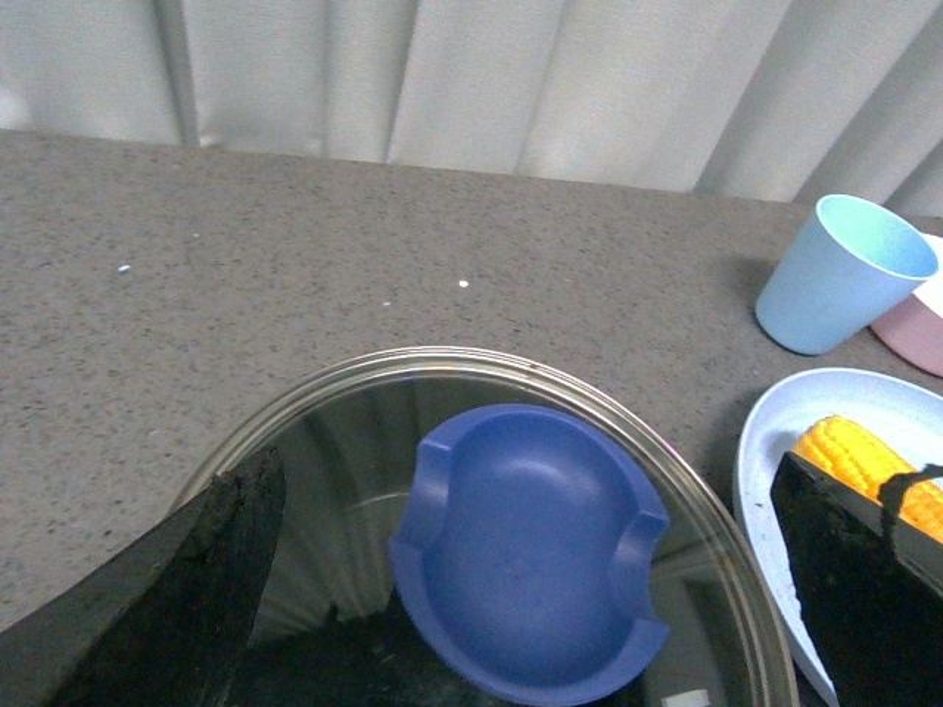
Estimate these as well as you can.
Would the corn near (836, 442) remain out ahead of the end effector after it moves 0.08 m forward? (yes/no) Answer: Yes.
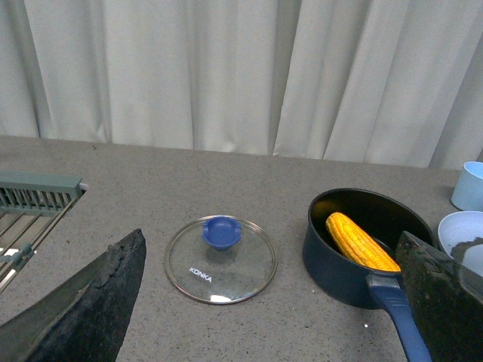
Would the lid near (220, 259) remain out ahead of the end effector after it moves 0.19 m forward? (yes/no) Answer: Yes.
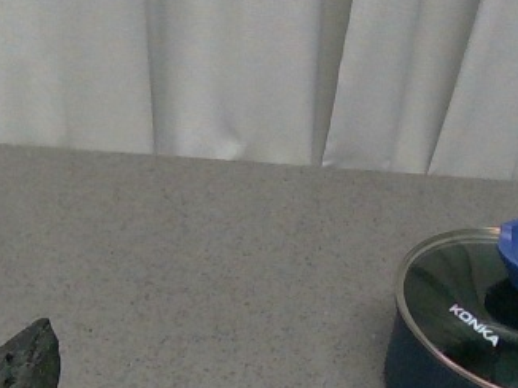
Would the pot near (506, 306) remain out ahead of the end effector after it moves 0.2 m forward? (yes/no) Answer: Yes.
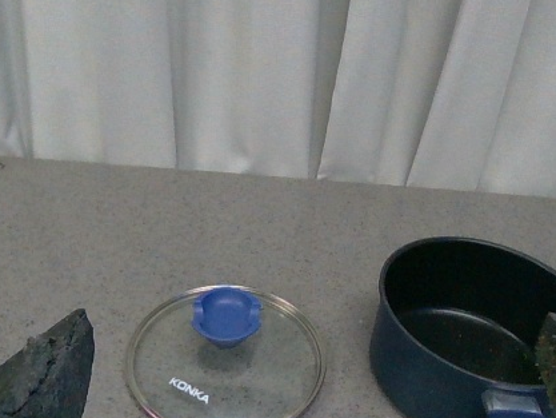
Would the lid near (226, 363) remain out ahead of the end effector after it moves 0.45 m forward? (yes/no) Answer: No.
